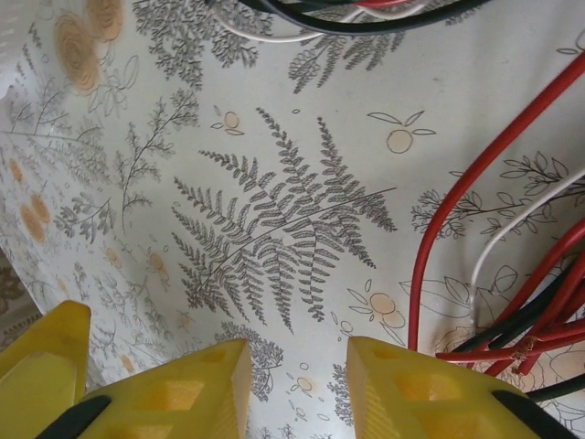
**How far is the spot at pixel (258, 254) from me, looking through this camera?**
About 18 centimeters.

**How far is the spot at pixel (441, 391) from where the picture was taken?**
It's roughly 7 centimeters from the lens.

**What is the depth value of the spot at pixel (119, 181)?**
22 centimeters or so.

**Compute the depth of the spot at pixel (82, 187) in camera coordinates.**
Roughly 25 centimeters from the viewpoint.

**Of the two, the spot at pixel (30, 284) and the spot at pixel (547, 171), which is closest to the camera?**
The spot at pixel (547, 171) is nearer the lens.

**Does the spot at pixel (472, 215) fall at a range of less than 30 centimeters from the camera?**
yes

